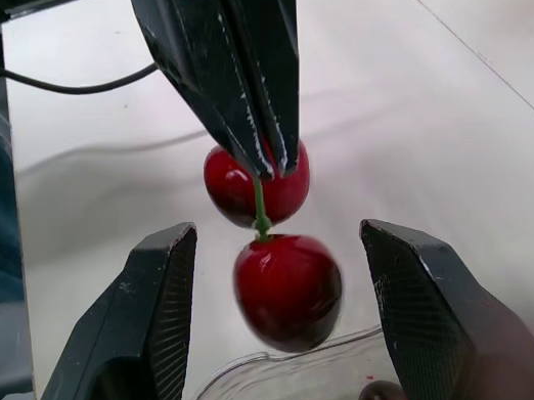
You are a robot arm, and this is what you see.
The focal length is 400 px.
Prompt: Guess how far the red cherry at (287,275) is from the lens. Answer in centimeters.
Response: 8.6 centimeters

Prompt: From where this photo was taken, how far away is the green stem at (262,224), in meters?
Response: 0.099 meters

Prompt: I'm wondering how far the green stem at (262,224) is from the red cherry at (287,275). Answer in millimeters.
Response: 18 millimeters

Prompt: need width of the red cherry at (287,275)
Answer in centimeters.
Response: 2.3 centimeters

